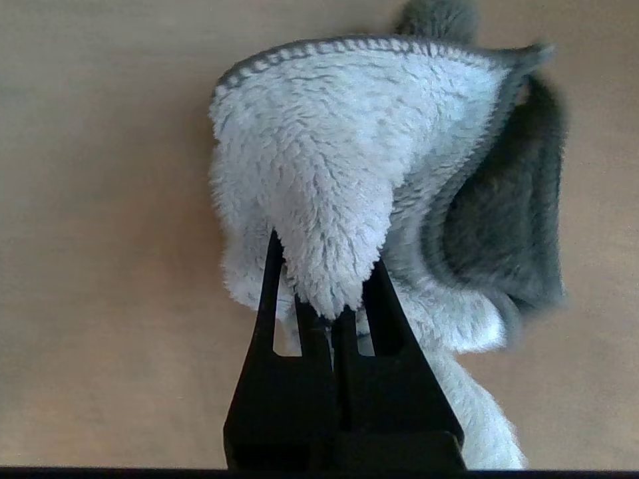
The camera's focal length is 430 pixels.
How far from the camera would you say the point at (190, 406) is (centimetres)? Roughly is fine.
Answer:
The z-distance from the camera to the point at (190, 406) is 17cm.
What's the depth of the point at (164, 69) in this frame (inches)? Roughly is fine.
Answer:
The point at (164, 69) has a depth from the camera of 6in.
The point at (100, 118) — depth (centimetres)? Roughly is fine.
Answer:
Relative to the camera, the point at (100, 118) sits at a depth of 14cm.
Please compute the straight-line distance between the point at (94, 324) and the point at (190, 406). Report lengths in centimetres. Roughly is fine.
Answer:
From the point at (94, 324) to the point at (190, 406) it is 5cm.
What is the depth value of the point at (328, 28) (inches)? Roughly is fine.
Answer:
Along the camera's viewing axis, the point at (328, 28) is 6in out.
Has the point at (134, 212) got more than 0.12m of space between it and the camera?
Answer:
yes
